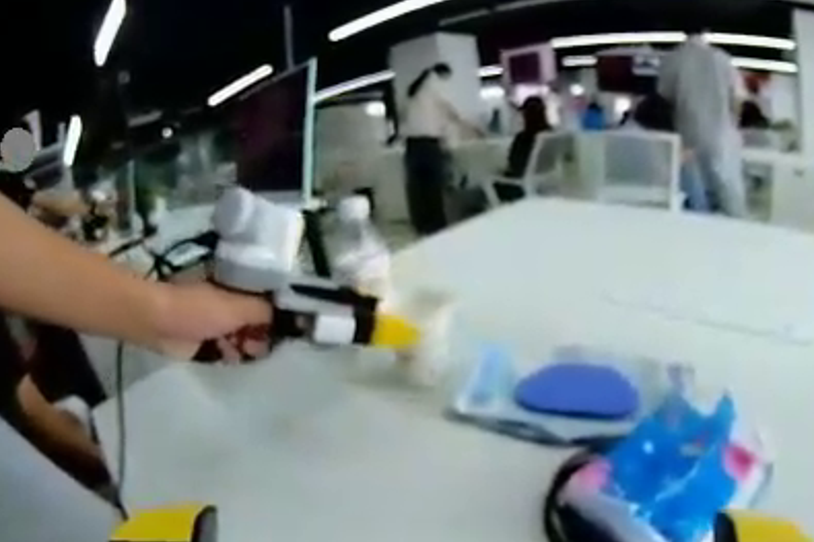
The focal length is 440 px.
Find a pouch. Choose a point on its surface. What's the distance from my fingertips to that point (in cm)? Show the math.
Where the fingertips would meet: pixel (494, 501), depth ≈ 12.8 cm
Pouch: pixel (571, 394), depth ≈ 37.5 cm
Ahead = object depth - fingertip depth = 37.5 - 12.8 = 24.7 cm
Right of the fingertips ≈ 8.9 cm
Down from the fingertips ≈ 0.8 cm
Straight-line distance = sqrt(ahead^2 + right^2 + down^2) = sqrt(24.7^2 + 8.9^2 + 0.8^2) = 26.3 cm
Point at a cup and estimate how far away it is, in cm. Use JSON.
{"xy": [435, 341], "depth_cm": 42.9}
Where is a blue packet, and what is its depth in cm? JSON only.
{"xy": [681, 470], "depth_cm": 24.1}
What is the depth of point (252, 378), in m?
0.48
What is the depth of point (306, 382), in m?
0.46
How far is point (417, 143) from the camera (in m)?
3.47
